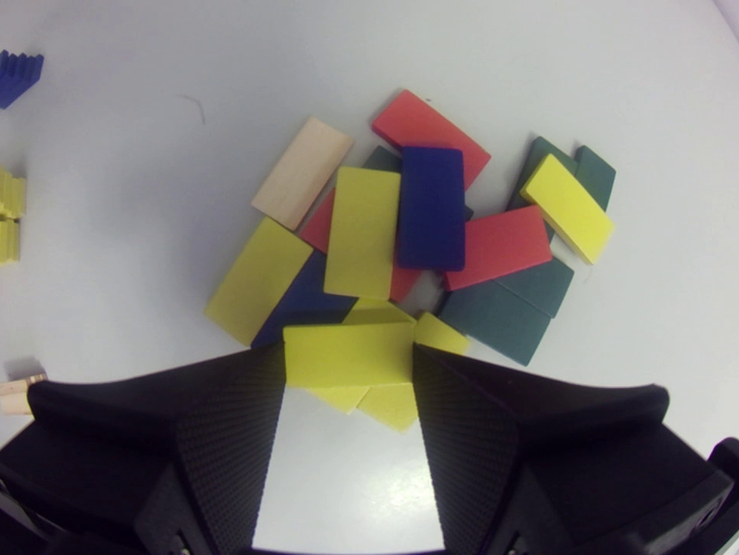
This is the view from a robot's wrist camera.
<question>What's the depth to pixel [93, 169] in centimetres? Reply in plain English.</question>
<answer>11.8 centimeters, roughly.</answer>
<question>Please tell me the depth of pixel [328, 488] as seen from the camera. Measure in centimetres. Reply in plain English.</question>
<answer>Depth: 12.3 centimeters.</answer>
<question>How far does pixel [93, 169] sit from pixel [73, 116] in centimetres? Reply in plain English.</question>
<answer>I'd say 4.2 centimeters.</answer>
